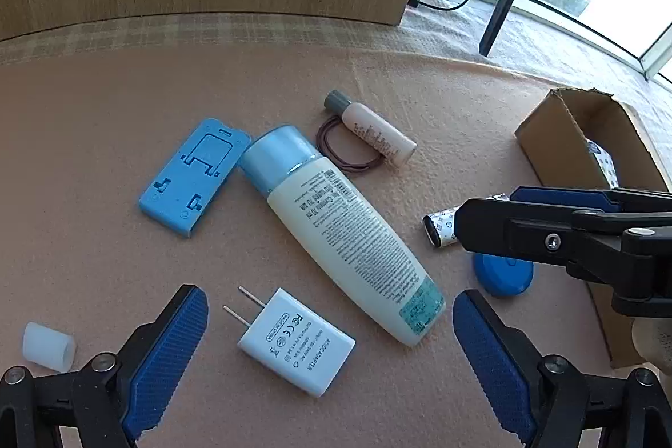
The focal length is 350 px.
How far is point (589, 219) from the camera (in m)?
0.08
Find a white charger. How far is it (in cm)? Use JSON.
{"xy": [298, 343], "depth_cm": 15.0}
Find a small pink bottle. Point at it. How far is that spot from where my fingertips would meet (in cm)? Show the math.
Where the fingertips would meet: at (329, 282), depth ≈ 13.1 cm
Small pink bottle: at (375, 137), depth ≈ 23.1 cm
Ahead = object depth − fingertip depth = 23.1 − 13.1 = 10.0 cm
Right of the fingertips ≈ 3.0 cm
Down from the fingertips ≈ -7.1 cm
Total distance = √(ahead² + right² + down²) = √(10.0² + 3.0² + (-7.1)²) = 12.6 cm
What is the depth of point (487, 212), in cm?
11.0
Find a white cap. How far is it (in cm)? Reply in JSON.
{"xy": [49, 346], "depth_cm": 12.1}
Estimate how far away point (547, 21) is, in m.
0.51
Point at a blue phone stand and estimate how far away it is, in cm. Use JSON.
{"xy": [195, 174], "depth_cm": 19.4}
